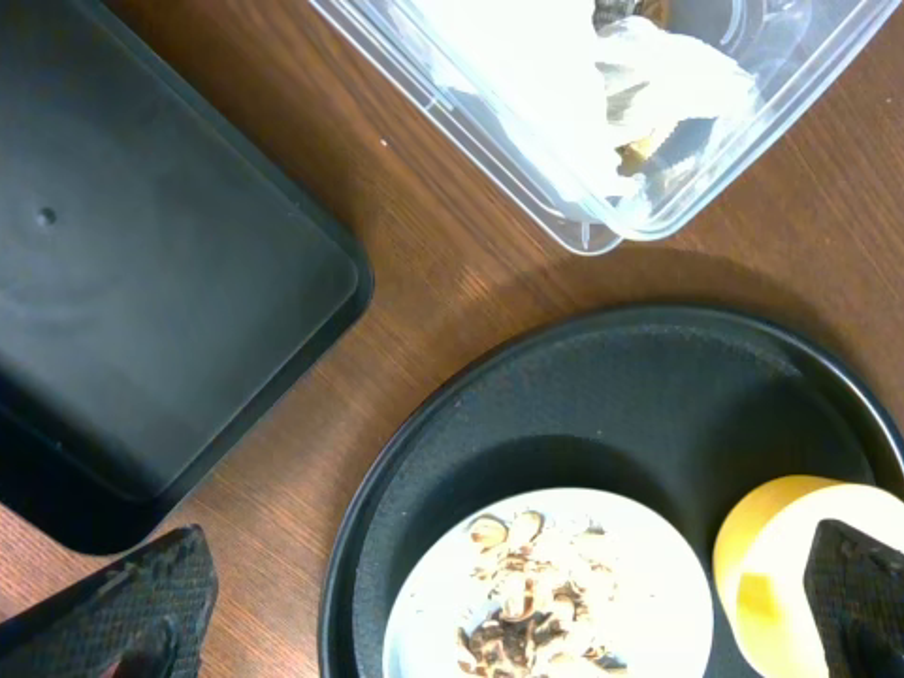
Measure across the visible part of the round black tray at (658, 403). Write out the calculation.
Actual size: about 30.6 cm
Edges: (337, 537), (864, 389)
Size in pixels = sqrt((864 - 337)^2 + (537 - 389)^2) = 547 px
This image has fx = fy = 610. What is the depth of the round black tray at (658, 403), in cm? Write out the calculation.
Distance from the camera = focal length * actual size / size in pixels = 610 * 30.6 / 547 = 34.1 cm
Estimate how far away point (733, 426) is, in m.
0.36
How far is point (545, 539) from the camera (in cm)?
33.5
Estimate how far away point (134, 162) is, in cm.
28.4
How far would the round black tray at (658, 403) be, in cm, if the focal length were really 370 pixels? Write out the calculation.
Distance from the camera = focal length * actual size / size in pixels = 370 * 30.6 / 547 = 20.7 cm
